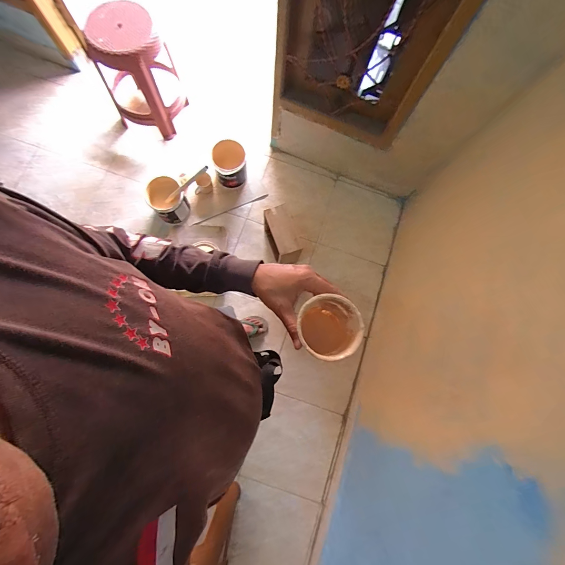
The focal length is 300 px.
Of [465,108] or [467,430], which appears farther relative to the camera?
[465,108]

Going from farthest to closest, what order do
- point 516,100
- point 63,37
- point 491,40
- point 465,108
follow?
point 63,37
point 465,108
point 516,100
point 491,40

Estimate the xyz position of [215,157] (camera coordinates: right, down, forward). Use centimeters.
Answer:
(-33.1, -62.0, 146.5)

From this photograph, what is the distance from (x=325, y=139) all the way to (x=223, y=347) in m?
1.483

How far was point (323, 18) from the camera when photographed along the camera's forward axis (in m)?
1.043

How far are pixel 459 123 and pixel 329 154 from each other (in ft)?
2.087

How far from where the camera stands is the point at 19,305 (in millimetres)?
200

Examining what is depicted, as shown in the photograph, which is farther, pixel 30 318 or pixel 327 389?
pixel 327 389

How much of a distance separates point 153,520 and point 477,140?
151.7cm

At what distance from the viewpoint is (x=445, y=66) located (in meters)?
1.034

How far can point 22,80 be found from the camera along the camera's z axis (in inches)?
64.96

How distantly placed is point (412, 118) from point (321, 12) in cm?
54.3

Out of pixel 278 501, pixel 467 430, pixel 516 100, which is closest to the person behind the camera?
pixel 467 430

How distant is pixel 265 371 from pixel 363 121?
1.298 meters

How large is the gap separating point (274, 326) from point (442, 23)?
4.250ft

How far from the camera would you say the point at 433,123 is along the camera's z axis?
1253 millimetres

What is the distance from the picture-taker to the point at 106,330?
233mm

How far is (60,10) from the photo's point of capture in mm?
1494

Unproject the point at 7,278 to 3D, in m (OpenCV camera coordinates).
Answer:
(-0.189, -0.003, 0.204)

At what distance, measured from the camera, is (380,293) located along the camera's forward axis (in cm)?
151.1

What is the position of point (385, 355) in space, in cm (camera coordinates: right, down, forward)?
(48.0, 33.8, 137.8)

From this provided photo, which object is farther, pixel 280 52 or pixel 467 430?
pixel 280 52

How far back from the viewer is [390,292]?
1.460 metres
